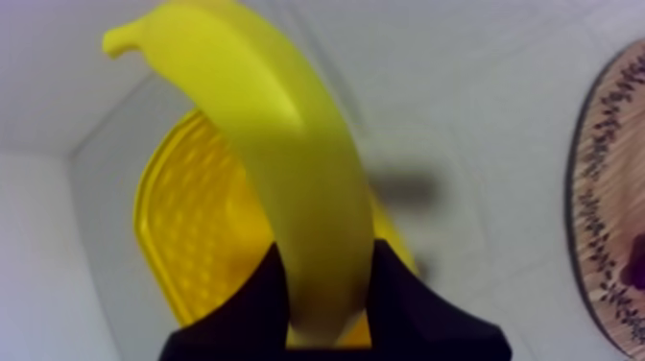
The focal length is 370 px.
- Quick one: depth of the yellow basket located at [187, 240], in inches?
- About 12.6 in
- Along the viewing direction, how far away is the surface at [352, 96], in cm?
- About 35.4 cm
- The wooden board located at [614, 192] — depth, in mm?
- About 246 mm
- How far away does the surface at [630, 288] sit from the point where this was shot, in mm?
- About 234 mm
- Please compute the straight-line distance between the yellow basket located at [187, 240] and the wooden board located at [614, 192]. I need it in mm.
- About 384 mm
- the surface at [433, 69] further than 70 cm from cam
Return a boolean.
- False
